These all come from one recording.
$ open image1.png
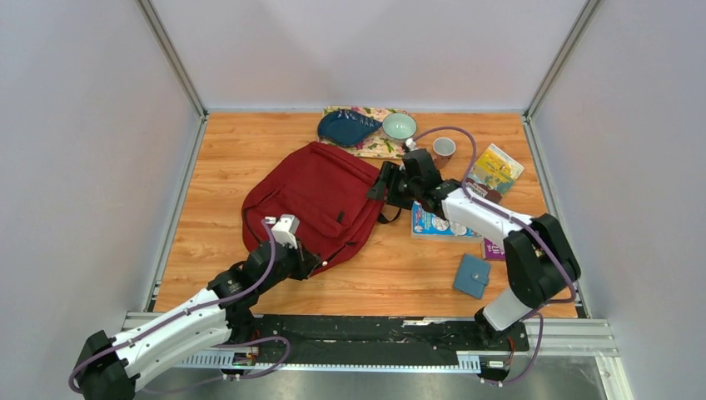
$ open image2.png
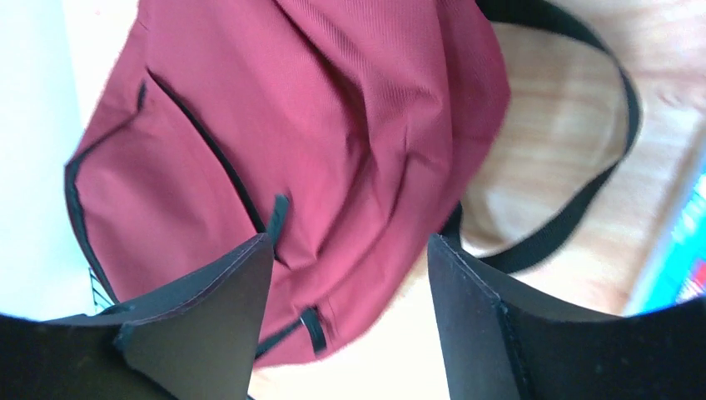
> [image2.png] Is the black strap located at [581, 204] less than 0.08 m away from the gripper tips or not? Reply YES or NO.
NO
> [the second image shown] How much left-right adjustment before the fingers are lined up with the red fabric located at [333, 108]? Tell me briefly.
I'd say 0.003 m to the left.
